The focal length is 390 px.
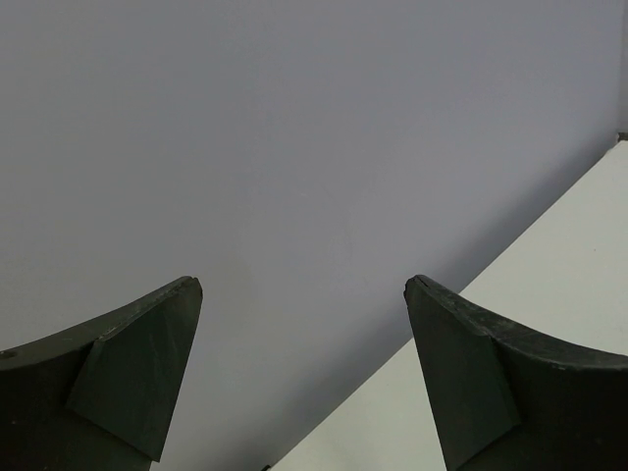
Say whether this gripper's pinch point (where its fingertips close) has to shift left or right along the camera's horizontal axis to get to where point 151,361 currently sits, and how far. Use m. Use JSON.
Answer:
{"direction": "left", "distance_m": 0.041}

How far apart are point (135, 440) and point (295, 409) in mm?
299

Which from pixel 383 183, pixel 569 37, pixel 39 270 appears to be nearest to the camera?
pixel 39 270

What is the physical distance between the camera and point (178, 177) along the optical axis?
0.253 meters

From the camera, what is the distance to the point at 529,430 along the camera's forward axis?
0.218 ft

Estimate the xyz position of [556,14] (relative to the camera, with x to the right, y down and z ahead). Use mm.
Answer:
(254, -240, 402)

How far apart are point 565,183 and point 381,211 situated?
0.322 m

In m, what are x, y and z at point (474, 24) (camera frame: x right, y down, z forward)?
(0.144, -0.198, 0.347)

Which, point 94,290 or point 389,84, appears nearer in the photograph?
point 94,290

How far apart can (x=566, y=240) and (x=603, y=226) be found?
0.040m

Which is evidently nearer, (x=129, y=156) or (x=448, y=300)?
(x=448, y=300)

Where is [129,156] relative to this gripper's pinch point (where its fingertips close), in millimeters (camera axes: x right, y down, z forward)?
(-110, -68, 85)

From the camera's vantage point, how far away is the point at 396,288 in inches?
15.61

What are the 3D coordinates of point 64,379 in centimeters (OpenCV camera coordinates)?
(-4.7, 2.6, 7.1)

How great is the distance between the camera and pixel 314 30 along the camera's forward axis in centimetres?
27.2

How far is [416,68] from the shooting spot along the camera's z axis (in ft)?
1.074

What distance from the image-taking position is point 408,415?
12.65 inches

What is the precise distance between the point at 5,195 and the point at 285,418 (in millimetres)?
290

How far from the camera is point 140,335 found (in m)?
0.101

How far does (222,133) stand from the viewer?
0.260 meters

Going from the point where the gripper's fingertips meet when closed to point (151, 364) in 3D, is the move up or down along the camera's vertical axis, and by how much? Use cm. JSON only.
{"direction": "down", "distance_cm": 1.9}

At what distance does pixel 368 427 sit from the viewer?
327mm

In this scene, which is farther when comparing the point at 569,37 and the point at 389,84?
the point at 569,37

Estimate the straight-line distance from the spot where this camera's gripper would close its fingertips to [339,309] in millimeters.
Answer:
221

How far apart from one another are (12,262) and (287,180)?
0.596ft

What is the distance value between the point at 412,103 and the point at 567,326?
23.6 cm

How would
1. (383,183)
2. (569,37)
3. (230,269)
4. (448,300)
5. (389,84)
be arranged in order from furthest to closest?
(569,37)
(383,183)
(389,84)
(230,269)
(448,300)
